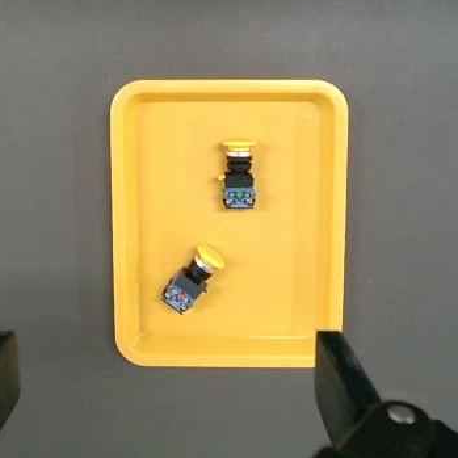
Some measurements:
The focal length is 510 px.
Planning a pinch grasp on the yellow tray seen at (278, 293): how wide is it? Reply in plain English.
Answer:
To fit around the yellow tray seen at (278, 293), the fingers should spread 10.3 inches.
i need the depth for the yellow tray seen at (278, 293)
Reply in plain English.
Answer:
Seen from the camera, the yellow tray seen at (278, 293) lies at a depth of 24.1 inches.
